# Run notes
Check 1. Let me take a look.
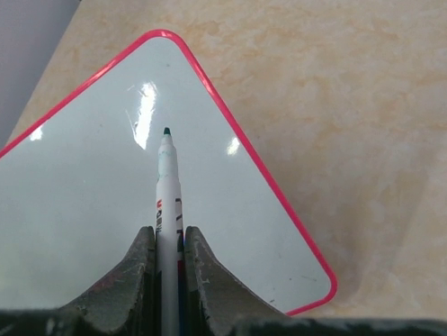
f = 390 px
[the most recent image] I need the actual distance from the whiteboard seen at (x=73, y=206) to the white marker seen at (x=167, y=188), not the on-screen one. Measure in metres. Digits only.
0.275

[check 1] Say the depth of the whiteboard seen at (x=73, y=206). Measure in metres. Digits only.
0.386

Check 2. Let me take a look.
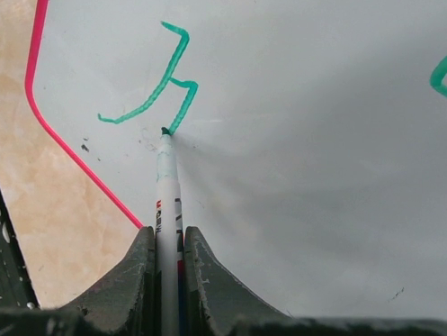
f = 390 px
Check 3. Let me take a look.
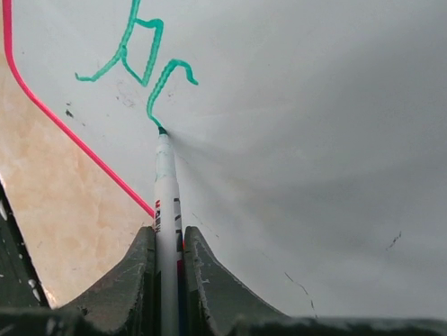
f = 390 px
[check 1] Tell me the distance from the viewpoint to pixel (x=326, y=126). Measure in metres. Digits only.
0.491

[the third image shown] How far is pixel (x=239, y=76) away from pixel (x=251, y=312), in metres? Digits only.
0.094

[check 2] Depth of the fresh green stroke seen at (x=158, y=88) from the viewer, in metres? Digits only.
0.170

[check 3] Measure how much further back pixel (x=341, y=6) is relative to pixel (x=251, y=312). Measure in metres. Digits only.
0.039

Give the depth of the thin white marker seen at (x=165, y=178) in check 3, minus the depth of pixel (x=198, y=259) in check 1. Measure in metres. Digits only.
0.055

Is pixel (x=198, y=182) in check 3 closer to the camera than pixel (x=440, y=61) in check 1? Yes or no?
yes

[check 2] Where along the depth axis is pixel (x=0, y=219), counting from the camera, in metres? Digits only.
0.274

